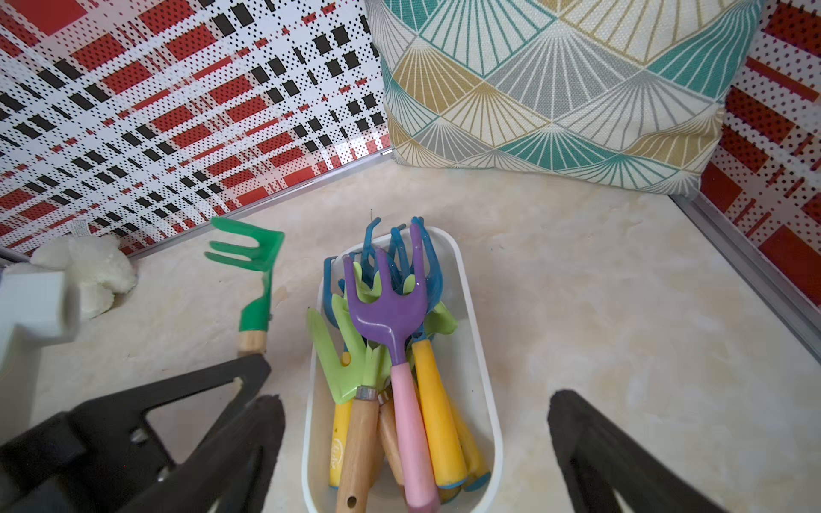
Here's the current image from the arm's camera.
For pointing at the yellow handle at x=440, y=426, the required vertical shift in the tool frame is down.
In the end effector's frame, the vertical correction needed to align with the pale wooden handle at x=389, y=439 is 15.6 cm down.
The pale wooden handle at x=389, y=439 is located 18.2 cm from the end effector's fingertips.
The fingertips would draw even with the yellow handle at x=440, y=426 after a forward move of 8.5 cm.
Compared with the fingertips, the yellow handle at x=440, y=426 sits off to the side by 2.2 cm to the right.
